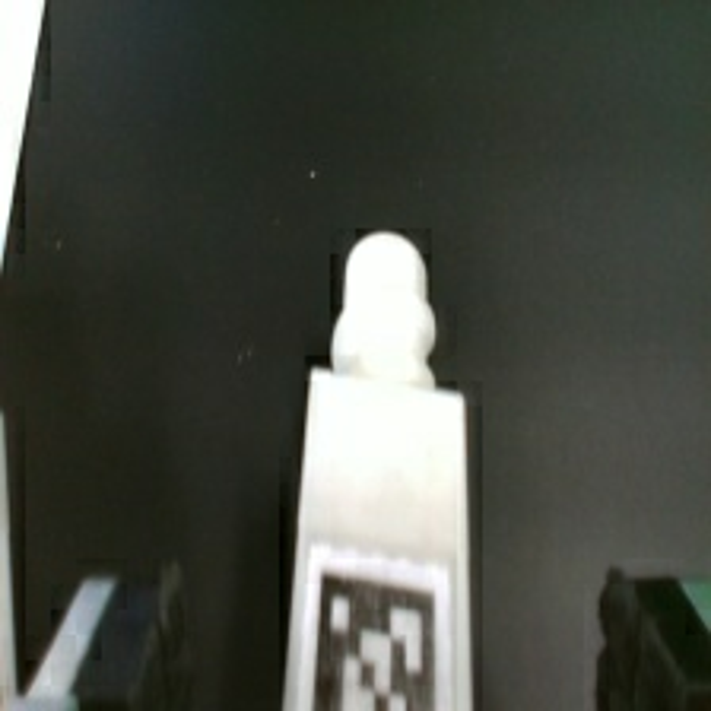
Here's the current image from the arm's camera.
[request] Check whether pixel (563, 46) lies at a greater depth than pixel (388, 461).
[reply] Yes
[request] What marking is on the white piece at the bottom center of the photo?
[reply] A black and white square marker
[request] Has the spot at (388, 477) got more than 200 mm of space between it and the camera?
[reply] No
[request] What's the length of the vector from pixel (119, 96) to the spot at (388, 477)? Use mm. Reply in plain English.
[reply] Somewhere around 119 mm.
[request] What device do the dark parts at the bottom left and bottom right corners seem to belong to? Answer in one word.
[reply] Gripper
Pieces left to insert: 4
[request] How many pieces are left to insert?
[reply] 4 pieces
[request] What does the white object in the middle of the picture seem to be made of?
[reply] Plastic
